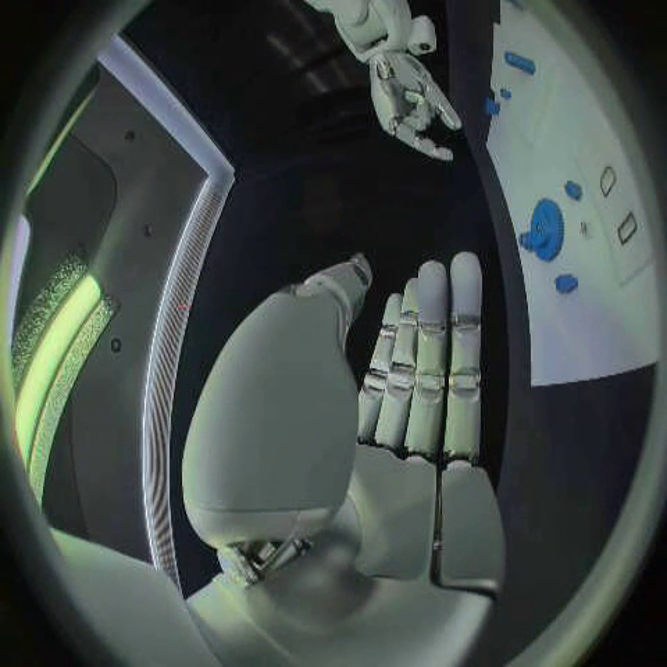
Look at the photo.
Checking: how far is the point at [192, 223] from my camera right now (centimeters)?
roughly 112.3 centimeters

